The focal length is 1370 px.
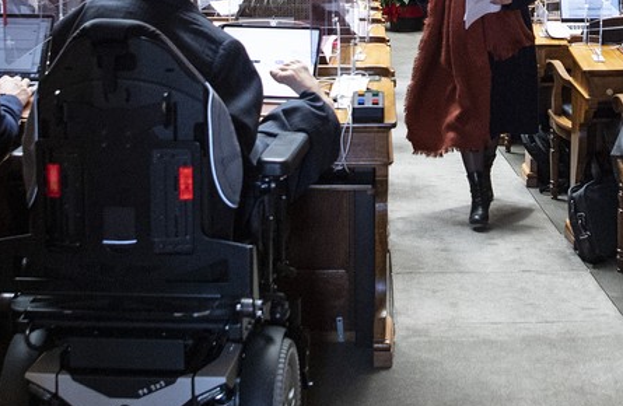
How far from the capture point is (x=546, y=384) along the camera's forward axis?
395 cm

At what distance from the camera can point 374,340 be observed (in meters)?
4.08

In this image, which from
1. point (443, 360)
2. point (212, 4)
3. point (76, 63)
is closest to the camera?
point (76, 63)

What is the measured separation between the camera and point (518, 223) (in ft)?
18.9

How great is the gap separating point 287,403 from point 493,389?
893 mm

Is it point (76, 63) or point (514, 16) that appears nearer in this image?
point (76, 63)

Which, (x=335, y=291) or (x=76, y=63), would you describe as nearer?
(x=76, y=63)

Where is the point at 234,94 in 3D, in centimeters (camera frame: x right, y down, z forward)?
(-17, -24, 303)

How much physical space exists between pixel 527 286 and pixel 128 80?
96.0 inches

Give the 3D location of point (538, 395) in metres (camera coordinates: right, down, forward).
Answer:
(0.64, 0.55, 3.87)

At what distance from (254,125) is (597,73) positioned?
245 centimetres

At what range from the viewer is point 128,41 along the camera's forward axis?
9.09 feet

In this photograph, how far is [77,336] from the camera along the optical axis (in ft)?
9.91

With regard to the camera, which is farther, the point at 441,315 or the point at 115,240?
the point at 441,315

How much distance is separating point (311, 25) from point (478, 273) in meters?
1.16

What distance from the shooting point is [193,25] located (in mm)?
3048

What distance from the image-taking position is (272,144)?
3.17 m

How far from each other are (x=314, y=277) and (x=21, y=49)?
1.27 m

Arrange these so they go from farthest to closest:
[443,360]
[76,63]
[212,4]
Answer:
[212,4] > [443,360] > [76,63]

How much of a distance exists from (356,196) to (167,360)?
49.8 inches

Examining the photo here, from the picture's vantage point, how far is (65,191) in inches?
114

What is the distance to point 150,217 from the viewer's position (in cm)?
288

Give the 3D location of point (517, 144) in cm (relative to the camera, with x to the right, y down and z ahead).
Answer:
(109, -31, 722)
